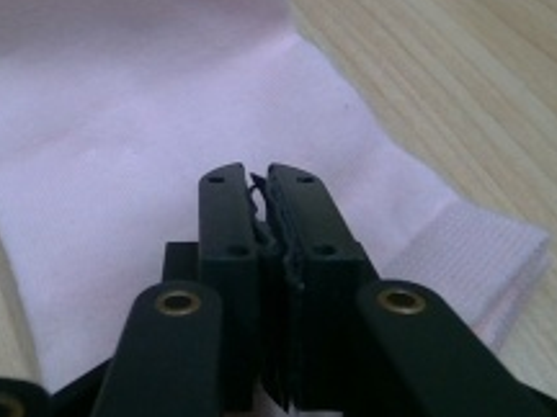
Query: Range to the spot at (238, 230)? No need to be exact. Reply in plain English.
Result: The depth is 7 cm.
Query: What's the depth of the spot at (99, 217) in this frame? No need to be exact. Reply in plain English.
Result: Looks like 10 cm.
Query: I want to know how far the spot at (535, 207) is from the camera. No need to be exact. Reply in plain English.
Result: Close to 13 cm.
